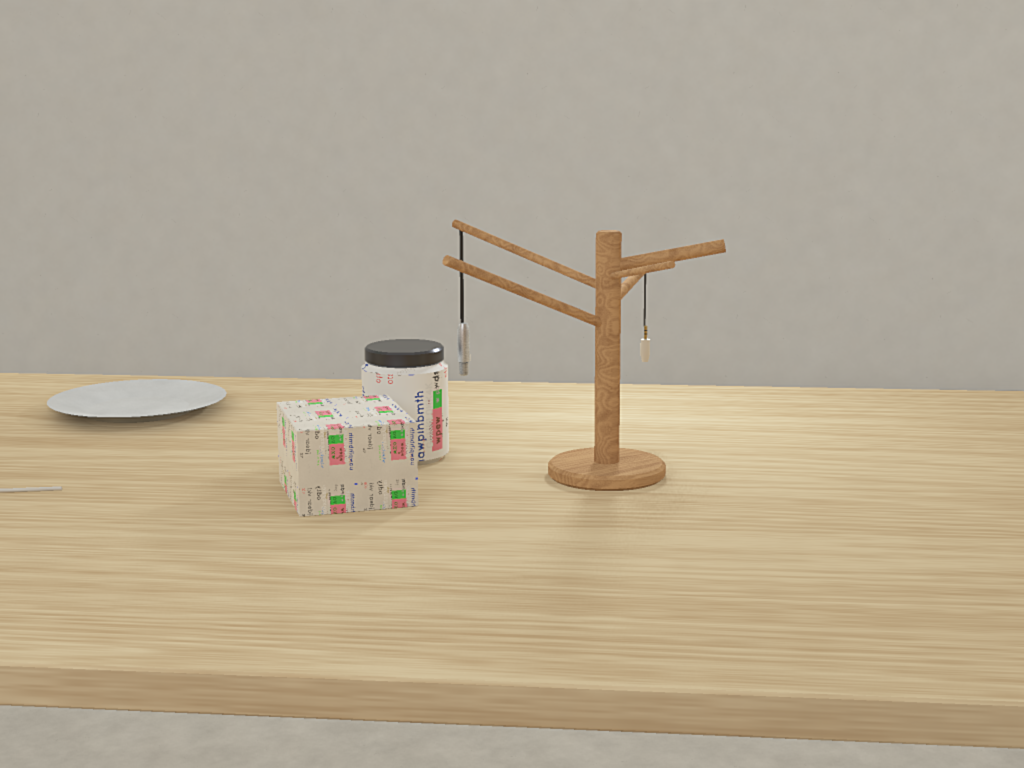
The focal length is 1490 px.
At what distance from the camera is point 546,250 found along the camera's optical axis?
194.83 inches

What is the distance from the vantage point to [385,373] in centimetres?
138.9

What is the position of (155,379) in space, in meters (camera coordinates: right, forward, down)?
(-0.415, 1.733, -0.005)

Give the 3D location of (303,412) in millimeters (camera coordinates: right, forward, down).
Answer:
(-182, 1301, 25)

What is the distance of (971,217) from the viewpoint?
190.63 inches

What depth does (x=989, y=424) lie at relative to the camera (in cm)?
156.4

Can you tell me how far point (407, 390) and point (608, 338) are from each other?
197 millimetres

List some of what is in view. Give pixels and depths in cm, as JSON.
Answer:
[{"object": "plate", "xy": [136, 400], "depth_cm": 167.7}, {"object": "jar", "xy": [413, 388], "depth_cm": 139.0}]

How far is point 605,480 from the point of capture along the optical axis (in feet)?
4.33

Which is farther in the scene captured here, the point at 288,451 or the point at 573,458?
the point at 573,458

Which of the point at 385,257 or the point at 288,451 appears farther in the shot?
the point at 385,257

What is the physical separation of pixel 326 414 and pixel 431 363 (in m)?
0.14

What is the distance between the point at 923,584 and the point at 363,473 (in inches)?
18.36

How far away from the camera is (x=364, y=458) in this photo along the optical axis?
49.54 inches

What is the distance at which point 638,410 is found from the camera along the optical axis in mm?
1635

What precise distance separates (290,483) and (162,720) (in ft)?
4.37

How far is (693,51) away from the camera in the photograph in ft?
15.70

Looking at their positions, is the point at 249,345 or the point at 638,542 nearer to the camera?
the point at 638,542
